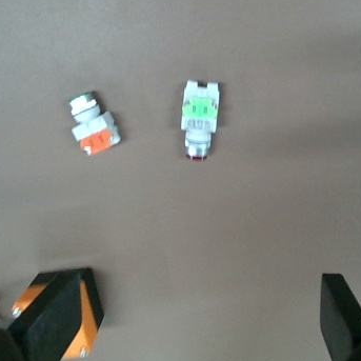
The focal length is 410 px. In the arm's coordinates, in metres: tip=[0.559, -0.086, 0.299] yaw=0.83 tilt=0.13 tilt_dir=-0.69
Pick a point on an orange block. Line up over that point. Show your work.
Orange block: at (95, 125)
Spot straight below the gripper: (215, 136)
Error right in the picture ≈ -0.125 m
Error up in the picture ≈ 0.021 m
Picture right, in the arm's axes = (cos(yaw), sin(yaw)) = (cos(0.83), sin(0.83)) = (0.675, 0.738)
Picture up, in the arm's axes = (-sin(yaw), cos(yaw)) = (-0.738, 0.675)
Move = error right · picture right + error up · picture up = -0.125 · (0.675, 0.738) + 0.021 · (-0.738, 0.675) = (-0.100, -0.078) m
Target = tip + move = (0.559, -0.086) + (-0.100, -0.078) = (0.459, -0.164) m
Distance to move = √((-0.100)² + (-0.078)²) = 0.127 m
Lined up before moving (within 0.02 m)? 0.127 ≥ 0.02, so no
